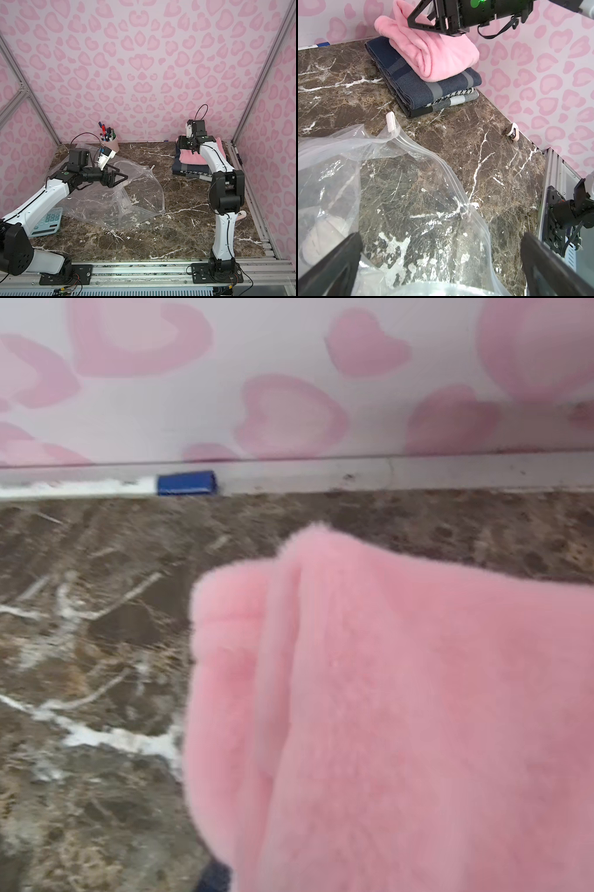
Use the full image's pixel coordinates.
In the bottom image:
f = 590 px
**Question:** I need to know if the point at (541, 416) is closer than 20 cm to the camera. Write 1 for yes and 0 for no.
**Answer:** 0

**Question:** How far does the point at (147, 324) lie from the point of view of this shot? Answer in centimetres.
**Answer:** Roughly 25.2 cm.

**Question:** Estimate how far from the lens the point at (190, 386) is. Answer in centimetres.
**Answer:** Roughly 28.4 cm.

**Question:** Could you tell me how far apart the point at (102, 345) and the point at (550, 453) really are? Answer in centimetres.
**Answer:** Roughly 21.4 cm.

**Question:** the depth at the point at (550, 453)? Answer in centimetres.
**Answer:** Roughly 30.3 cm.

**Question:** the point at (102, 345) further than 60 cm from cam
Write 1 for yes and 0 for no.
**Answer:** 0

